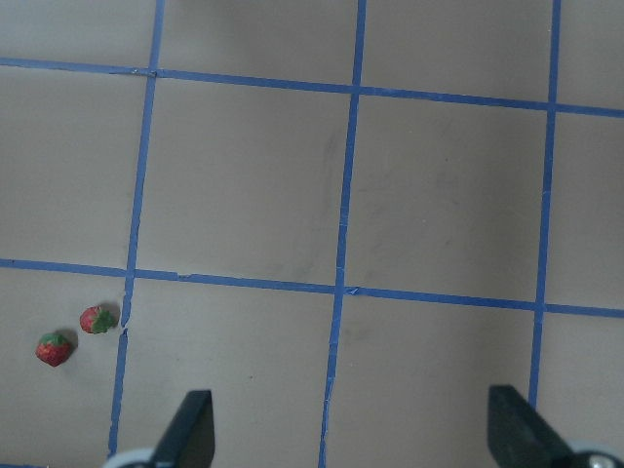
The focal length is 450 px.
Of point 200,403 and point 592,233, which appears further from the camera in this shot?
point 592,233

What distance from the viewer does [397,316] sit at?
0.529 metres

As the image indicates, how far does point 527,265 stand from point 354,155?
0.793ft

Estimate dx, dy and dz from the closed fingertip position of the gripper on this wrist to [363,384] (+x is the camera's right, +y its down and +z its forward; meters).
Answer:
(0.046, 0.115, 0.366)

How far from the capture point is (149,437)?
522 mm

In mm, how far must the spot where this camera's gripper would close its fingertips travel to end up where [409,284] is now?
383

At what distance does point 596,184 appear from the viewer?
0.535 metres

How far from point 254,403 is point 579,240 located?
42.6 cm

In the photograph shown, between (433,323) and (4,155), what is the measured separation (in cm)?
53.9

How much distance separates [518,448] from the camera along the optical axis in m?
0.124

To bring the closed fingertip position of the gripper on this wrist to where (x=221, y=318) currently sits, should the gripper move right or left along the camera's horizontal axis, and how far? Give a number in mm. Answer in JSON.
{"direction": "left", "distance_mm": 118}

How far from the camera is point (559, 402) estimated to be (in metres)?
0.528

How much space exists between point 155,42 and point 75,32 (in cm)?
9.6

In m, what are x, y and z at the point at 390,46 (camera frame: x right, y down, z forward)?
(0.092, -0.225, 0.537)

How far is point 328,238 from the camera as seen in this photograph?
530 millimetres

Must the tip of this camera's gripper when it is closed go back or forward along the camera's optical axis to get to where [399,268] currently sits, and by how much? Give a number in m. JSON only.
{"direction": "forward", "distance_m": 0.370}

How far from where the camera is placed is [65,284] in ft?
1.722

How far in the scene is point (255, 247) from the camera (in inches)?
20.82

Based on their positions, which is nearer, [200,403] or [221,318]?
[200,403]

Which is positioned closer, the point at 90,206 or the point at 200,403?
the point at 200,403

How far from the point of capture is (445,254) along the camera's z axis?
531 millimetres

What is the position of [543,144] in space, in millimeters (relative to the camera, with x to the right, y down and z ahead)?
(273, -108, 536)

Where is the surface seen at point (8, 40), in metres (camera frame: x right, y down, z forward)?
(-0.361, -0.231, 0.532)

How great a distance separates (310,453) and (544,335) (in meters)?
0.306

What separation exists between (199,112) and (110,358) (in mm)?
304
